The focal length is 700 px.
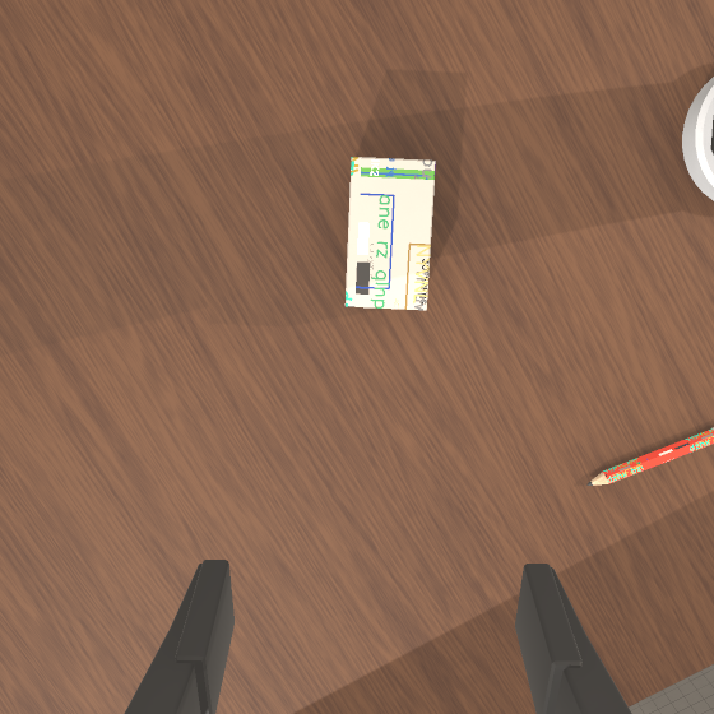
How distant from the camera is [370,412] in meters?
0.458

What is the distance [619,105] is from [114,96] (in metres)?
0.309

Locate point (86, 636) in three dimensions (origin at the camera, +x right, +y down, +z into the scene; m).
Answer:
(-0.189, 0.196, 0.486)

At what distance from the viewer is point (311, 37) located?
16.50 inches

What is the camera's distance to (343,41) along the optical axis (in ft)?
1.376

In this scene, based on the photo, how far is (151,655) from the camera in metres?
0.488

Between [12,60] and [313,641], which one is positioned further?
[313,641]

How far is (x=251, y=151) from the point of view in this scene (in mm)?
431

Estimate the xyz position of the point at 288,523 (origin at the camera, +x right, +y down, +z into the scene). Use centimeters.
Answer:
(-4.6, 11.3, 47.1)

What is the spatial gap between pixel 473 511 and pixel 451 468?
3.4cm

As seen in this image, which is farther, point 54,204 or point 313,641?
point 313,641

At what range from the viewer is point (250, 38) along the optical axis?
1.376 feet

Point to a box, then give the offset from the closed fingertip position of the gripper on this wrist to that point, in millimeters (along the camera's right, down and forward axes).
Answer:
[389, 232], offset (14, -122, 233)

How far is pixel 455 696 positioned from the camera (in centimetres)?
49.2

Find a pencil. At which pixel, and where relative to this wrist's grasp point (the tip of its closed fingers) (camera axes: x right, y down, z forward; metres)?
[654, 458], offset (0.189, 0.013, 0.297)

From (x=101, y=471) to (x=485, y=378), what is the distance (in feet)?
0.862

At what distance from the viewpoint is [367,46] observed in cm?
42.0

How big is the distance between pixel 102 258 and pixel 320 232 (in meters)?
0.140
